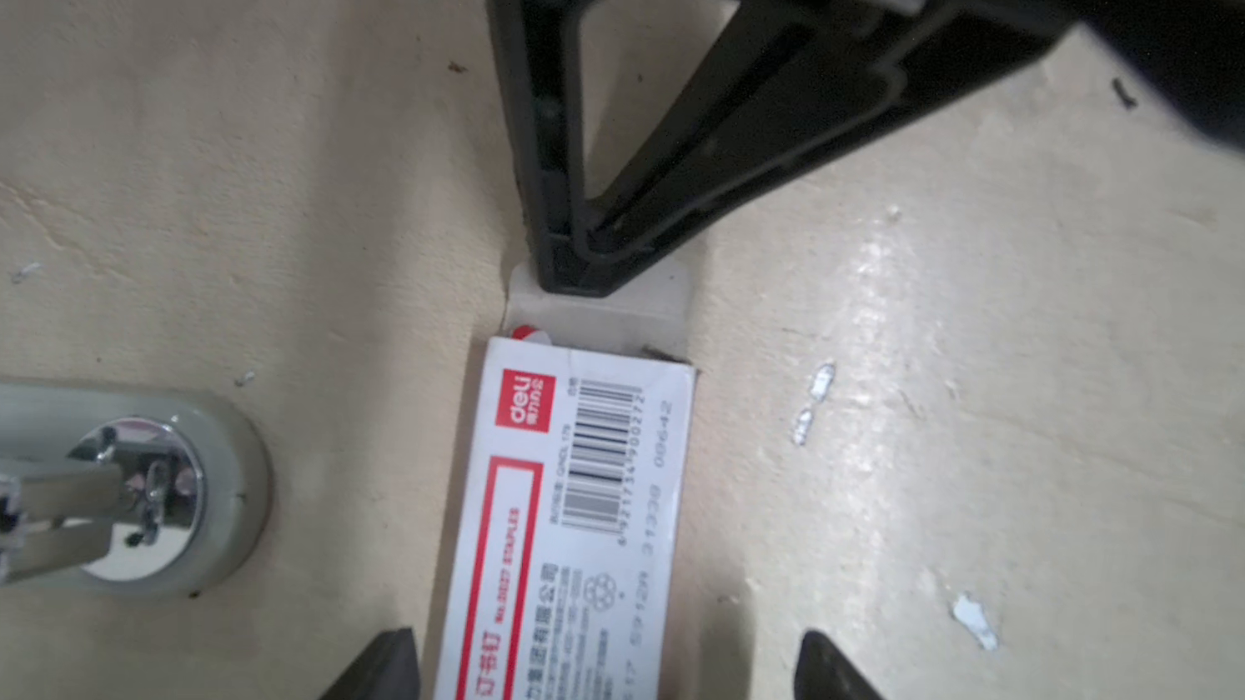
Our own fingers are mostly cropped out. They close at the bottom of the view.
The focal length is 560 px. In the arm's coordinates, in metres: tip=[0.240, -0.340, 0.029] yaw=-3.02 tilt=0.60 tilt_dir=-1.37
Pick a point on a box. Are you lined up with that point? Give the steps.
Box: pixel (578, 447)
Going straight down, the gripper lands at: (596, 652)
Offset right in the image ≈ -0.003 m
Offset up in the image ≈ 0.034 m
Image right, in the arm's axes = (cos(yaw), sin(yaw)) = (cos(-3.02), sin(-3.02)) = (-0.993, -0.121)
Image up, in the arm's axes = (-sin(yaw), cos(yaw)) = (0.121, -0.993)
Move = offset right * image right + offset up * image up = -0.003 * (-0.993, -0.121) + 0.034 * (0.121, -0.993) = (0.007, -0.033) m
Target = tip + move = (0.240, -0.340) + (0.007, -0.033) = (0.247, -0.373) m
Length of the move = sqrt(0.007^2 + (-0.033)^2) = 0.034 m
Lined up (within 0.02 m)? 0.034 >= 0.02, so no
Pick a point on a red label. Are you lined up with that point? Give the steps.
Red label: pixel (511, 498)
Going straight down, the gripper lands at: (596, 652)
Offset right in the image ≈ -0.015 m
Offset up in the image ≈ 0.025 m
Image right, in the arm's axes = (cos(yaw), sin(yaw)) = (cos(-3.02), sin(-3.02)) = (-0.993, -0.121)
Image up, in the arm's axes = (-sin(yaw), cos(yaw)) = (0.121, -0.993)
Move = offset right * image right + offset up * image up = -0.015 * (-0.993, -0.121) + 0.025 * (0.121, -0.993) = (0.018, -0.023) m
Target = tip + move = (0.240, -0.340) + (0.018, -0.023) = (0.258, -0.363) m
Length of the move = sqrt(0.018^2 + (-0.023)^2) = 0.029 m
Lined up (within 0.02 m)? 0.029 >= 0.02, so no
